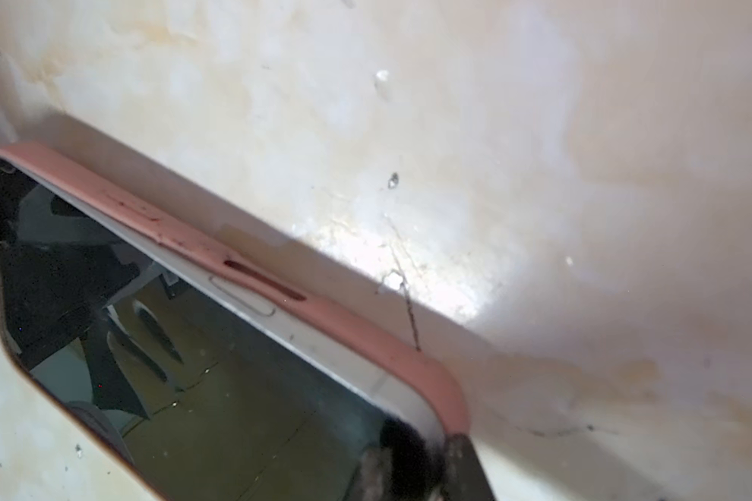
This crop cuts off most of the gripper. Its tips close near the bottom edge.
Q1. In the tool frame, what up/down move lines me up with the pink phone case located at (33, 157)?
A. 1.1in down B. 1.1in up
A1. B

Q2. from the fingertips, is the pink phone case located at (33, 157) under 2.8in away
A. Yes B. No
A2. B

